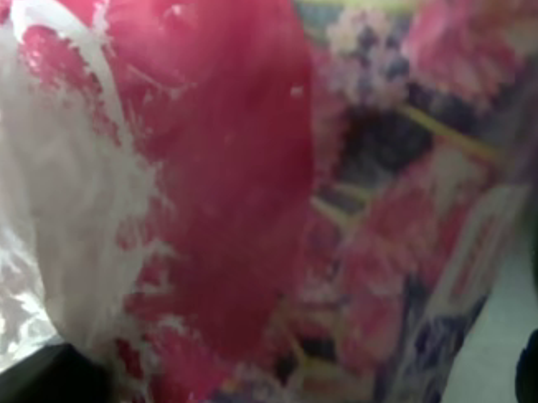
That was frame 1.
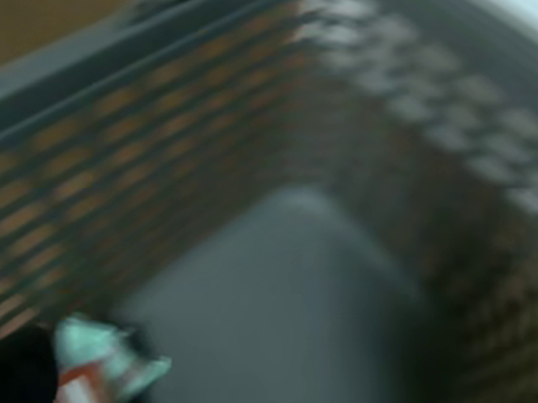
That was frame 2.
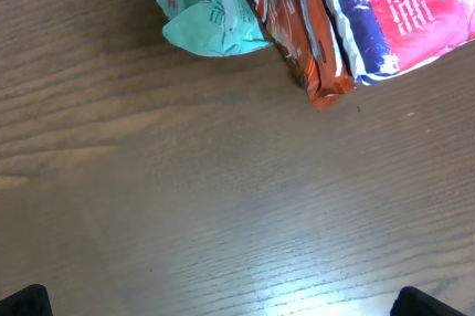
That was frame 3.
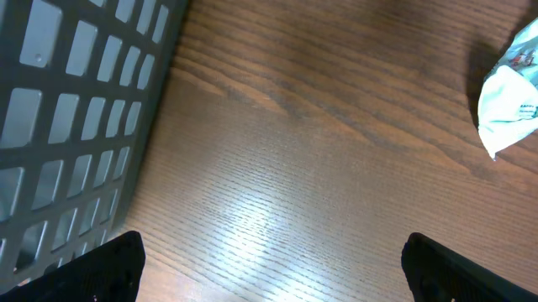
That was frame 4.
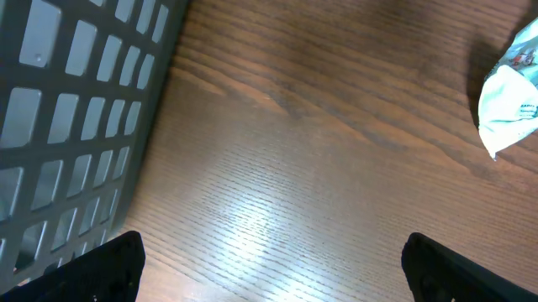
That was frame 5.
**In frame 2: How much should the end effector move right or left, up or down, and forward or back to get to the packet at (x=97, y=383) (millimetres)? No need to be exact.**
The fingertips need to go 142 millimeters left, 219 millimeters down and 191 millimeters forward.

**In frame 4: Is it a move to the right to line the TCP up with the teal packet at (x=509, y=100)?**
Yes.

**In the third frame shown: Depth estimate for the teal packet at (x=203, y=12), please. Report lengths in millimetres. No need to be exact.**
It's 217 millimeters away.

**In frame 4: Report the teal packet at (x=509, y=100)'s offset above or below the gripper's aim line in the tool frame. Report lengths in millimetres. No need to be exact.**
Around 19 millimeters up, I think.

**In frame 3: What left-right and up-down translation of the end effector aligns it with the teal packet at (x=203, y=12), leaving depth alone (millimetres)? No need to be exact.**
It needs 8 millimeters left and 68 millimeters up.

